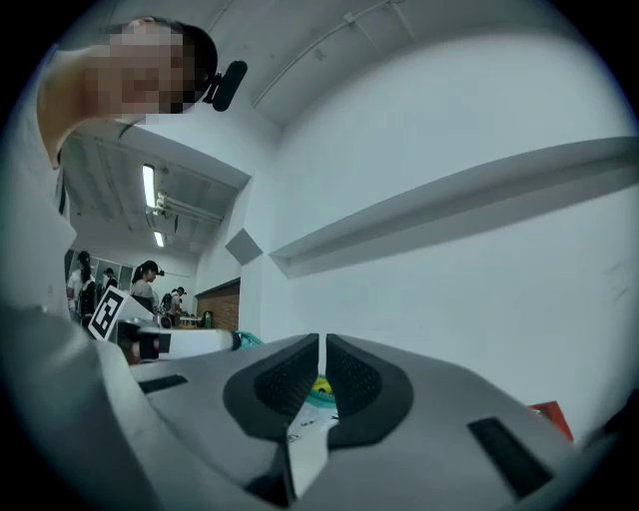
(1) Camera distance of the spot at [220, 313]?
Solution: Looks like 203.9 cm.
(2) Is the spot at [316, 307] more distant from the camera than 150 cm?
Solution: No.
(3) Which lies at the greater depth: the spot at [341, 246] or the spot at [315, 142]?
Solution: The spot at [315, 142] is deeper.
